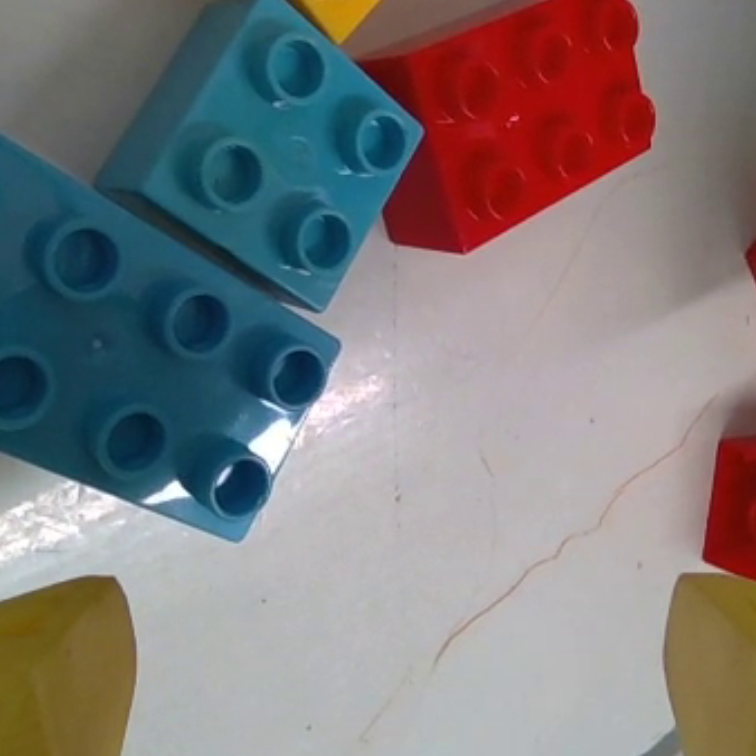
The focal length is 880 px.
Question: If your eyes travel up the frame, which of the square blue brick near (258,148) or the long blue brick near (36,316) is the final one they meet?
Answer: the square blue brick

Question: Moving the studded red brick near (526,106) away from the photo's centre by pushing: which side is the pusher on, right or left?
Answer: left

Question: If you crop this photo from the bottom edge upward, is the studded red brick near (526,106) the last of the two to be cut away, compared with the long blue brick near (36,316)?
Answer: yes

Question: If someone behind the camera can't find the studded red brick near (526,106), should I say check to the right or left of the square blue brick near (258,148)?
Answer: right

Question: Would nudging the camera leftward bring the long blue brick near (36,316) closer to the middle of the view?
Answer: yes

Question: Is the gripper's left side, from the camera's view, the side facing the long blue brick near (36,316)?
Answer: yes

